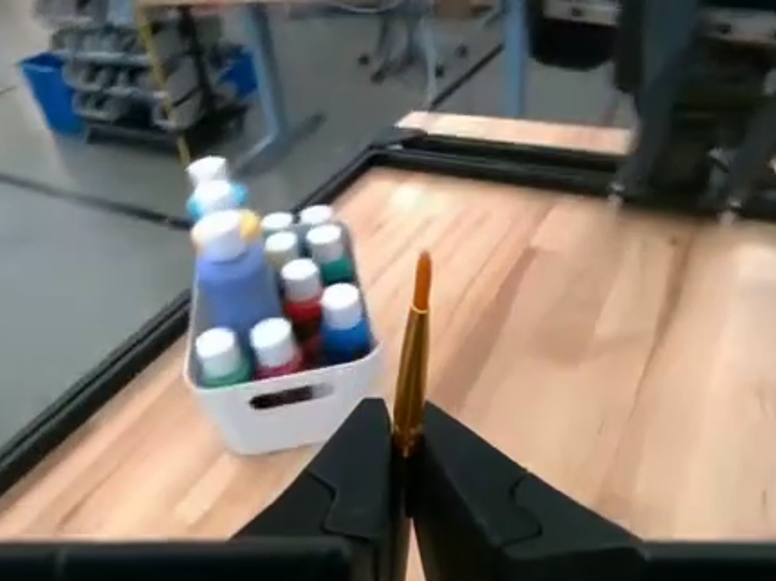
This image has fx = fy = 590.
Scanning the image right to left, which of the bottle at pixel (235, 273) or the thin orange paintbrush would the arm reach last?
the bottle
Suppose a tracker confused the two and placed the thin orange paintbrush at the bottle at pixel (235, 273)'s location. In the image, is its error toward the right or left?
left
